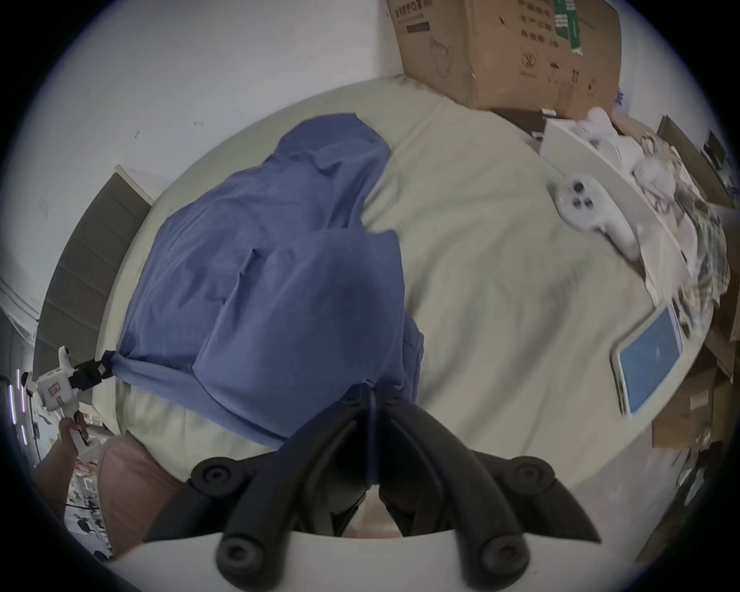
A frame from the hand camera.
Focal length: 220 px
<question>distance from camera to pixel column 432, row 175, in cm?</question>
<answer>23.3 cm.</answer>
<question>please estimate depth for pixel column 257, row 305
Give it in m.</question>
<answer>0.217 m.</answer>
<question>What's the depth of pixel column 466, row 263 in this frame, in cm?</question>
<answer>17.9 cm.</answer>
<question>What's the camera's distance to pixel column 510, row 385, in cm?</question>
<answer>13.1 cm.</answer>
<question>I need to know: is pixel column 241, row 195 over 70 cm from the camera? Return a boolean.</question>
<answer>False</answer>
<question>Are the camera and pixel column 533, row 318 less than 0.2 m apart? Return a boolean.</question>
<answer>True</answer>
